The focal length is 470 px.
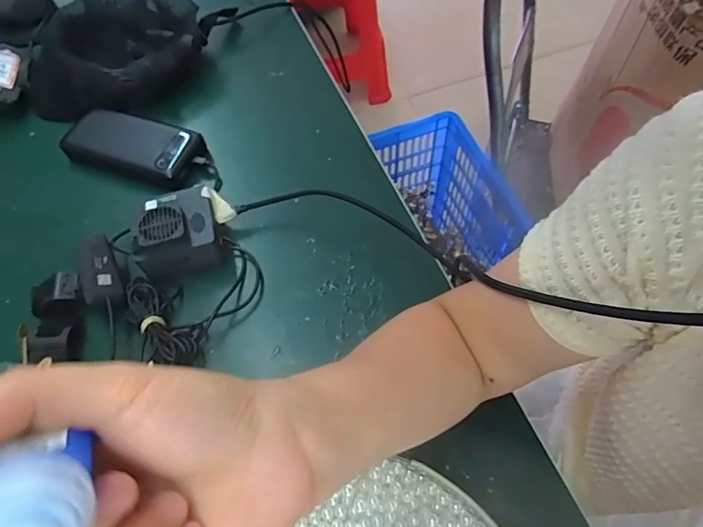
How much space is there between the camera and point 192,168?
0.538 metres

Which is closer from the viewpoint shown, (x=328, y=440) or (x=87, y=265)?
(x=328, y=440)

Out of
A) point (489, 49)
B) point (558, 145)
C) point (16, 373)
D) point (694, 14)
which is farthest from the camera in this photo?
point (558, 145)

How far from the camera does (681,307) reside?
214 millimetres

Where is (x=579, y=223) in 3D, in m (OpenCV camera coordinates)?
(0.118, -0.021, 0.244)

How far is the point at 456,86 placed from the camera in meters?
1.529

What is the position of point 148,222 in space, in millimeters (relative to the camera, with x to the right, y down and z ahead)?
(-187, -38, 438)

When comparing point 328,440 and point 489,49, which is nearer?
point 328,440

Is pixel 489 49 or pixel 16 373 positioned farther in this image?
pixel 489 49

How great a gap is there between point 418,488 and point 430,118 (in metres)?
0.837

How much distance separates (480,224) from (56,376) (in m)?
1.019

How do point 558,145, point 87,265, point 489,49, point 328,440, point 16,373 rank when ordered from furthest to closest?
point 558,145 → point 489,49 → point 87,265 → point 328,440 → point 16,373

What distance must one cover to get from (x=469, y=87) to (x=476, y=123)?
117mm

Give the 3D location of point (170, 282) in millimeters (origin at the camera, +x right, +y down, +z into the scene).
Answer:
(-178, 19, 466)

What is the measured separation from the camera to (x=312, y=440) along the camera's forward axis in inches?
7.32

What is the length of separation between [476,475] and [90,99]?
619 mm

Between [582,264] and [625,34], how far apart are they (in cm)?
72.6

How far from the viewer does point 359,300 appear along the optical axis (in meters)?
0.451

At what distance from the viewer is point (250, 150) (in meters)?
0.570

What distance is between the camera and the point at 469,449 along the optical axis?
15.00 inches

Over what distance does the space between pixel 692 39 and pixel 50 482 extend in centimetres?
82.0

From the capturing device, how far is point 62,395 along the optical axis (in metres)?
0.141

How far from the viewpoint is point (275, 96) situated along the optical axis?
609 mm
